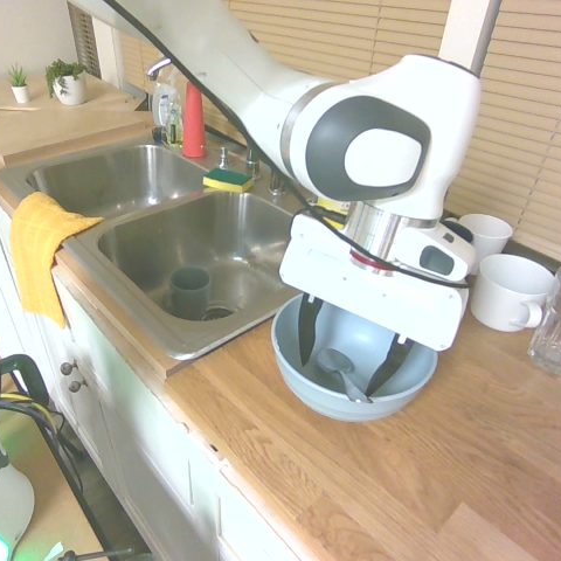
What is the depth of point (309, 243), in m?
0.505
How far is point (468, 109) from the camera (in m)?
0.383
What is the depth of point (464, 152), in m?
0.405
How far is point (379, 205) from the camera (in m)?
0.423
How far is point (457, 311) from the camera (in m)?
0.428
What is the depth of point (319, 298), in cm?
52.3
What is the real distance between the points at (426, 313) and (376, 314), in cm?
4.9
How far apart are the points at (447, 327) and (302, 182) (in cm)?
20.2
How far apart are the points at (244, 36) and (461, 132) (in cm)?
20.5
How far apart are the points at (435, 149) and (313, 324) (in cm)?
23.2
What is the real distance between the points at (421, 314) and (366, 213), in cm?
11.6
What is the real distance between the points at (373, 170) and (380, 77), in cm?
7.8
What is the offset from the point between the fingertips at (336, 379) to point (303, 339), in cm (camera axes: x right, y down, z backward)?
-3.9, -4.8, 0.1
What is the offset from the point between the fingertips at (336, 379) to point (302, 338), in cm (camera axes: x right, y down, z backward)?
-4.1, -4.9, 0.0
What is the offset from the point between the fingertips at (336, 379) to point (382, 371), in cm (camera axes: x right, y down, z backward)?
3.9, -2.0, 5.0
